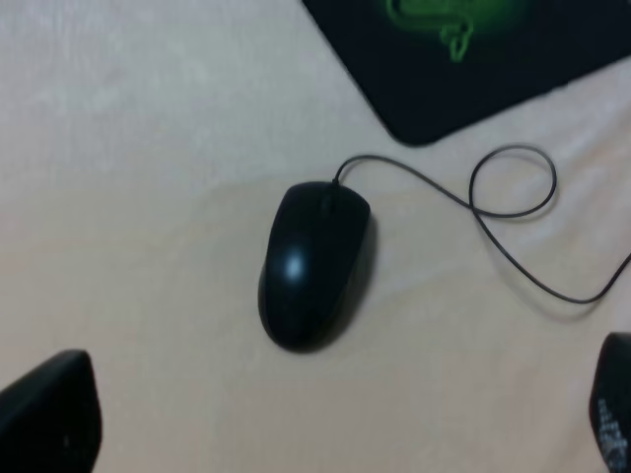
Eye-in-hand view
Pixel (40,30) is how far from the camera? Reply in plain English.
Pixel (40,30) sits about 18.3 inches away.
Work out how far pixel (408,451) is from pixel (389,134). Reply in plain English.
I get 8.6 inches.
So how far is pixel (40,30) from pixel (183,215)? Reply in plain English.
They're about 7.9 inches apart.
How far off is pixel (600,186) from pixel (122,322)? Reply in plain English.
Approximately 13.1 inches.
Measured from the camera, is pixel (408,451) farther than pixel (600,186)? Write 1 for yes and 0 for no.
0
What's the distance from my viewpoint to pixel (183,215)? Reply in plain English.
About 15.7 inches from the camera.
I need to know if pixel (389,134) is closer than 8.2 inches to the camera. Write 1 for yes and 0 for no.
0
